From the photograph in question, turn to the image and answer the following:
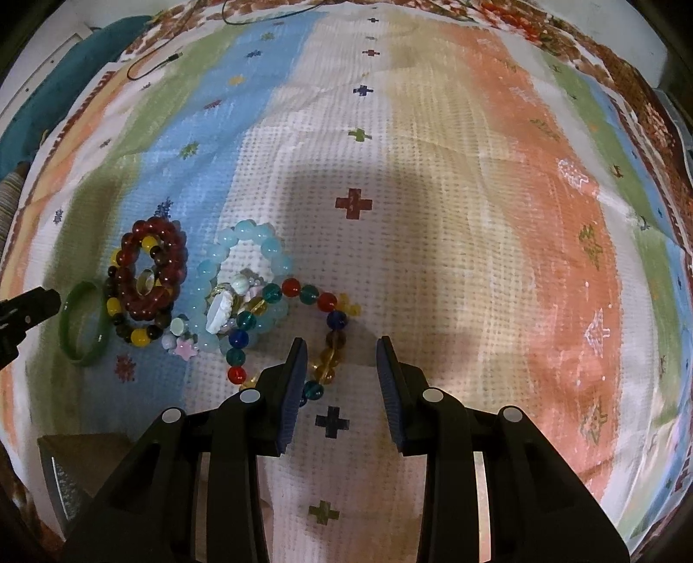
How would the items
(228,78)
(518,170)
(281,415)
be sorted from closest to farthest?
(281,415)
(518,170)
(228,78)

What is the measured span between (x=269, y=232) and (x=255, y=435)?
0.360 ft

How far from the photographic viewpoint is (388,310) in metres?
0.13

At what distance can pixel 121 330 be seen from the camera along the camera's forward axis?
0.13m

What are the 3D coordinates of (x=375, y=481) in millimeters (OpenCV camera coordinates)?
(15, 99, 106)

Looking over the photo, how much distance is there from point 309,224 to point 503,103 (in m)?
0.23

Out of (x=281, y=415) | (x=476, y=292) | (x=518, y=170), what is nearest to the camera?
(x=281, y=415)

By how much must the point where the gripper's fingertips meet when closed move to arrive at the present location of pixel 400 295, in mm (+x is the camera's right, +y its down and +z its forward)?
(26, -30, 3)

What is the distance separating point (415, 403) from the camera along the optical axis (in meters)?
0.08

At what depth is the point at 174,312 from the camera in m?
0.14

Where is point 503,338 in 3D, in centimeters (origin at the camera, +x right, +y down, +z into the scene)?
(8.6, 3.0, 12.6)

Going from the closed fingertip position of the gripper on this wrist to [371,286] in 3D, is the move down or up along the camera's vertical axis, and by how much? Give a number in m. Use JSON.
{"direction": "up", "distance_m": 0.035}

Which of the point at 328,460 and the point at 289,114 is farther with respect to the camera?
the point at 289,114

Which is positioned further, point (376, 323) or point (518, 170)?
point (518, 170)

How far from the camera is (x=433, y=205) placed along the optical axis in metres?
0.15

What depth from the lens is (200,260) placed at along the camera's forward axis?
143mm

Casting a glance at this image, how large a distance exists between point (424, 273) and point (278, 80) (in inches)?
8.93

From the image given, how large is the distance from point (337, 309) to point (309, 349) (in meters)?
0.02

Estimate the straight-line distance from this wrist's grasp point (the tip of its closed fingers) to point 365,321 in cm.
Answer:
2.0

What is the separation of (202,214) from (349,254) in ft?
0.33

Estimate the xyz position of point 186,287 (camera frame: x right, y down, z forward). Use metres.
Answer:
(-0.095, 0.002, 0.139)

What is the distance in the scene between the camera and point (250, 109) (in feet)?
0.59

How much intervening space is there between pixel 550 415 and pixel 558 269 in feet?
0.31

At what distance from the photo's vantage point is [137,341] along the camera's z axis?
12.8 centimetres

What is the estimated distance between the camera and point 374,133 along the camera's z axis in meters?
0.16

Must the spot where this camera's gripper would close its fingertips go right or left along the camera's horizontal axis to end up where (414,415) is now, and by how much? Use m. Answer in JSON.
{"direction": "right", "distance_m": 0.020}

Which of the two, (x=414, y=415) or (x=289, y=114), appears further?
(x=289, y=114)
